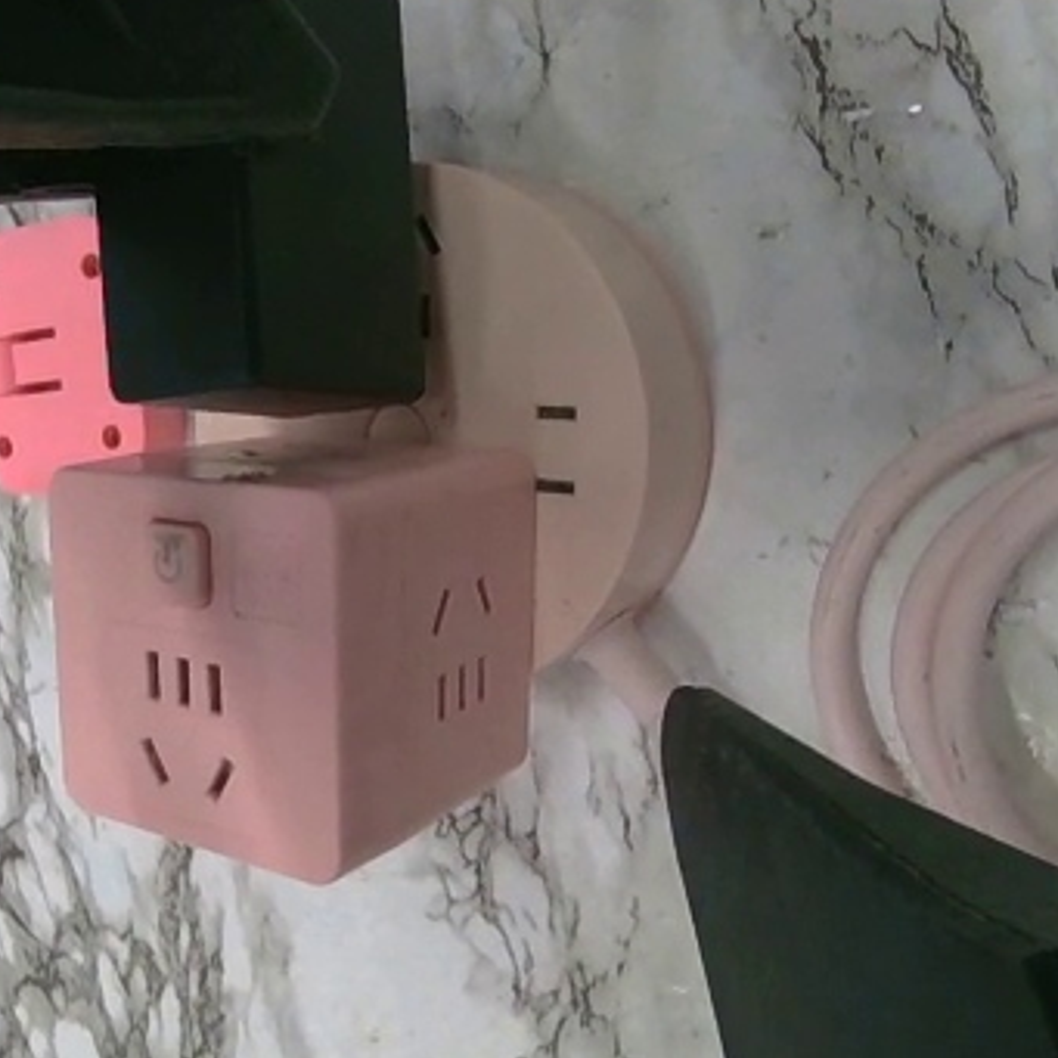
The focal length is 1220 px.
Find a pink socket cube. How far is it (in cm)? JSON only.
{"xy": [299, 625], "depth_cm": 17.1}
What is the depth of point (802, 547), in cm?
21.7
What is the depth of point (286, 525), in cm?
17.1
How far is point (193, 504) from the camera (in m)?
0.180
